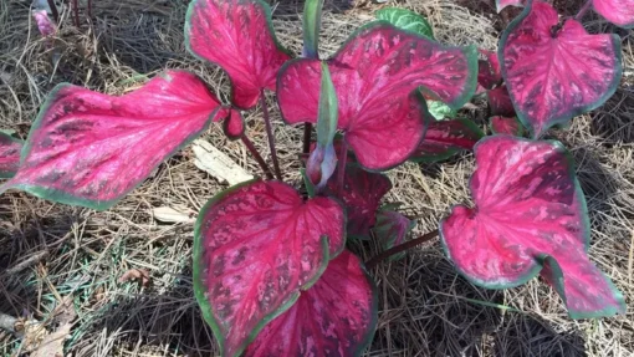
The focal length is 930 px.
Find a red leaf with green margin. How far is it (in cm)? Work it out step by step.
Location: (382, 88)
Edges: (280, 106), (476, 76)
Apparent span = √((476 − 280)² + (106 − 76)²) = 198 px
Actual span ≈ 16.3 cm
Depth = focal length × actual span ÷ apparent span = 930 × 16.3 ÷ 198 = 76.6 cm
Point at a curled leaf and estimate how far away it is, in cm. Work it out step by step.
Location: (528, 225)
Edges: (475, 148), (597, 316)
Apparent span = √((597 − 475)² + (316 − 148)²) = 208 px
Actual span ≈ 16.8 cm
Depth = focal length × actual span ÷ apparent span = 930 × 16.8 ÷ 208 = 75.1 cm
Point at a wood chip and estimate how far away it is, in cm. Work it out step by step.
Location: (218, 163)
Edges: (192, 146), (245, 180)
Apparent span = √((245 − 192)² + (180 − 146)²) = 63 px
Actual span ≈ 6.5 cm
Depth = focal length × actual span ÷ apparent span = 930 × 6.5 ÷ 63 = 96.0 cm
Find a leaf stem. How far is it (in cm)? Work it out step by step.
Location: (270, 134)
Edges: (261, 90), (279, 179)
Apparent span = √((279 − 261)² + (179 − 90)²) = 91 px
Actual span ≈ 8.0 cm
Depth = focal length × actual span ÷ apparent span = 930 × 8.0 ÷ 91 = 81.8 cm
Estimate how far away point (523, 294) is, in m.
0.886
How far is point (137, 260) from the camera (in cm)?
88.0
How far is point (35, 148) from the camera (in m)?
0.707
